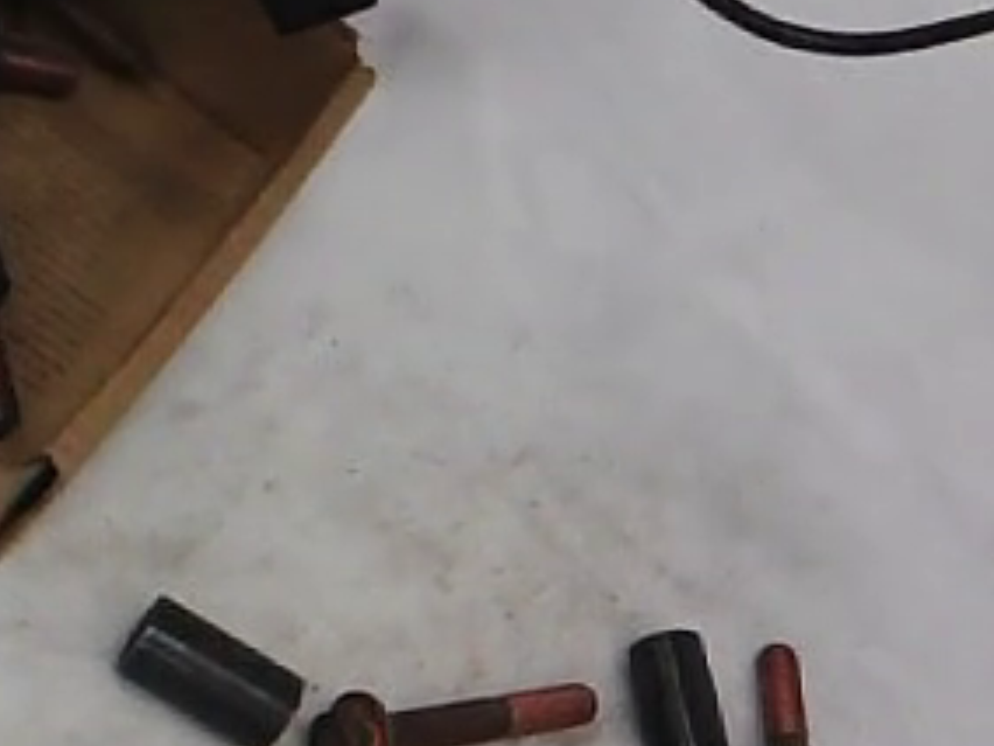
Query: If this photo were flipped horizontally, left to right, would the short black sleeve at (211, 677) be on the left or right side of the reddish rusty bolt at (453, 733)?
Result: right
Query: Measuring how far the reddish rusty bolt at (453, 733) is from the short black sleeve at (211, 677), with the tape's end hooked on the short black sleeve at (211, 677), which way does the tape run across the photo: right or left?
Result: right
